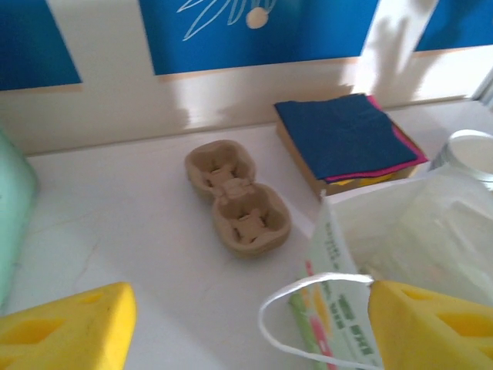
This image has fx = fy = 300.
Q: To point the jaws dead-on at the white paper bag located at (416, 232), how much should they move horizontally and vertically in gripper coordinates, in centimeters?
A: To line the gripper up with the white paper bag located at (416, 232) in its own frame, it should move 16.8 cm to the right and 10.3 cm down.
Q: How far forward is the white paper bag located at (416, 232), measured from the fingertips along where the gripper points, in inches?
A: Close to 7.3 in.
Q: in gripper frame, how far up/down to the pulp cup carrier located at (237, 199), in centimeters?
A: The gripper's vertical error to the pulp cup carrier located at (237, 199), expressed in its own frame, is 15.0 cm down.
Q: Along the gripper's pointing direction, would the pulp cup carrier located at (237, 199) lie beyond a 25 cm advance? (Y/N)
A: Y.
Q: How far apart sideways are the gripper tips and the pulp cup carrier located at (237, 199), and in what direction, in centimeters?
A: Roughly 1.8 cm to the left for the pulp cup carrier located at (237, 199).
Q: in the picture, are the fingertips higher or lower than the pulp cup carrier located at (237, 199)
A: The fingertips are lower in the picture.
